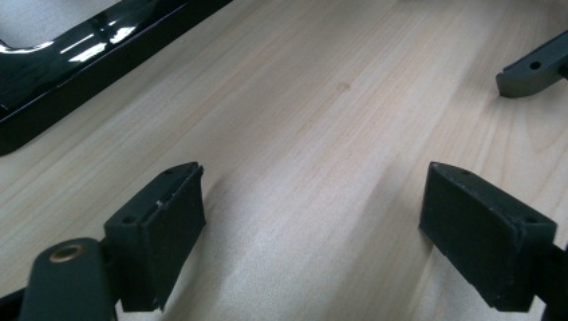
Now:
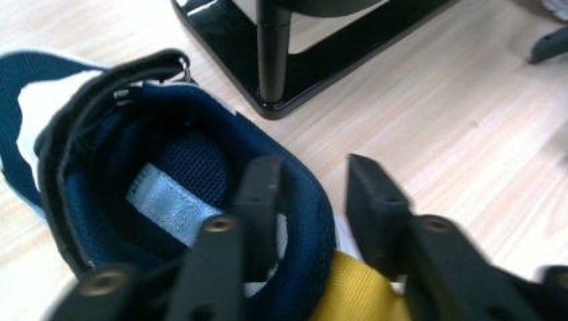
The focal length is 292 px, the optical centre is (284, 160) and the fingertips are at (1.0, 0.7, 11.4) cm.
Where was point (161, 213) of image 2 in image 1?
out of view
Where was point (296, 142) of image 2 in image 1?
[37, 183]
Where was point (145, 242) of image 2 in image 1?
out of view
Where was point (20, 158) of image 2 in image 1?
out of view
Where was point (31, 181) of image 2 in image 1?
out of view
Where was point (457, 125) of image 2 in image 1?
[318, 92]
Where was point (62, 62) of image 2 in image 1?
out of view
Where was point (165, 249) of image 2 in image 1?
out of view
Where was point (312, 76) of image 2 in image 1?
[53, 76]
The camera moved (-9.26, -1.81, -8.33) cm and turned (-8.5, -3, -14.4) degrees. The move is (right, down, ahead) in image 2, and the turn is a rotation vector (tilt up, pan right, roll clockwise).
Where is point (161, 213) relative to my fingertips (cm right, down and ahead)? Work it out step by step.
Same point in image 1: out of view, so can't triangulate
Depth by eye ≈ 16.5 cm
Right of the camera = (x - centre x) · depth / focal length = (161 - 284) · 16.5 / 292 = -7.0 cm
Down from the camera = (y - centre y) · depth / focal length = (213 - 160) · 16.5 / 292 = 3.0 cm
From the fingertips = (right, down, depth) - fingertips = (-7.0, 3.0, 16.5) - (1.0, 0.7, 11.4) = (-8.0, 2.3, 5.1) cm
Would the fingertips close on that exact spot? no
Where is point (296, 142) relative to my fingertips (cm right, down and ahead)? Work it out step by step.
Same point in image 1: (37, 183)
Lens distortion: small
Without the rotation = (37, 183) rotated by (8.5, 3, 14.4) degrees = (66, 81)
Disparity in x = 66 - 296 = -230 px
Pixels from centre = 66 - 284 = -218 px
Depth = (focal length · move right - pixels from centre · move ahead) / disparity = (292 · (-9.26) - (-218) · (-8.33)) / (-230) = (-2703.92 - 1815.94) / (-230) = -4519.86 / (-230) = 19.7 cm
Right of the camera = (x - centre x) · depth / focal length = (296 - 284) · 19.7 / 292 = 0.8 cm
Down from the camera = (y - centre y) · depth / focal length = (142 - 160) · 19.7 / 292 = -1.2 cm
From the fingertips = (right, down, depth) - fingertips = (0.8, -1.2, 19.7) - (1.0, 0.7, 11.4) = (-0.2, -1.9, 8.3) cm
Would the fingertips close on that exact spot? no
